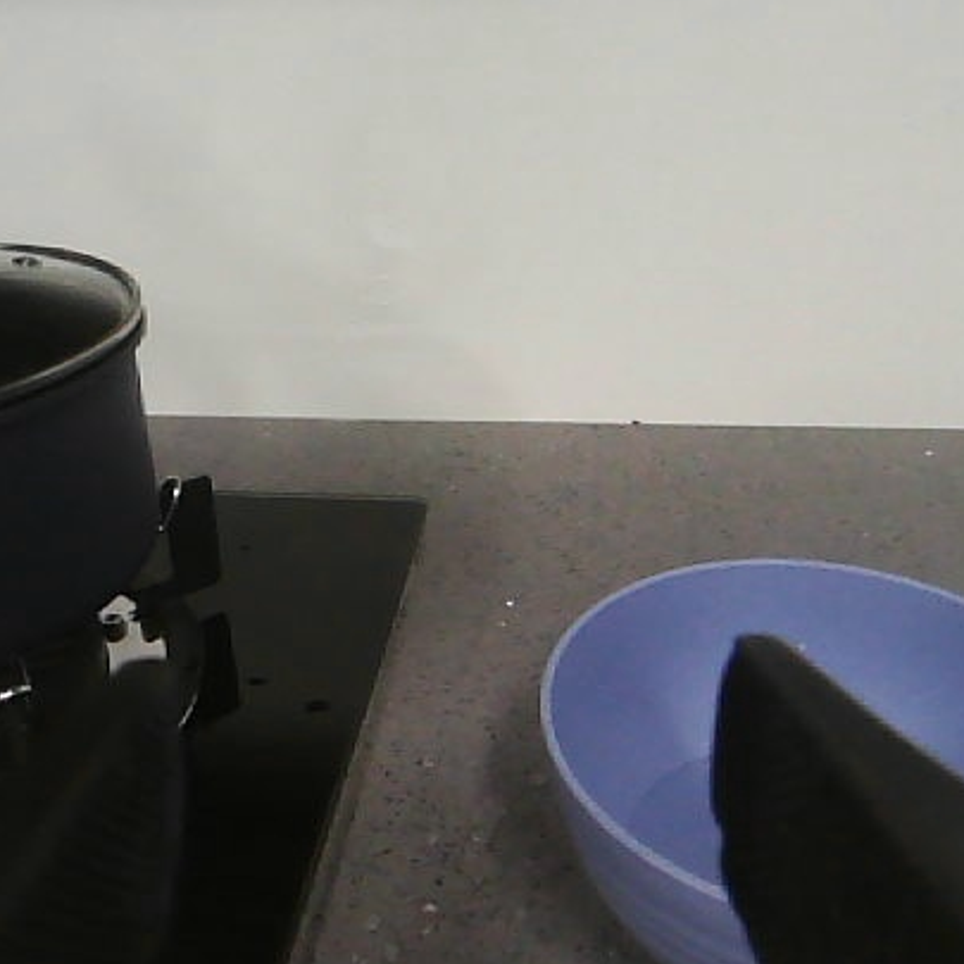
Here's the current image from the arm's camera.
(1) How much more forward travel do the fingers need to be level with the blue bowl at 955,674, in cm?
Solution: 20.0 centimetres.
(2) Whether the blue bowl at 955,674 is to the gripper's right.
Solution: Yes.
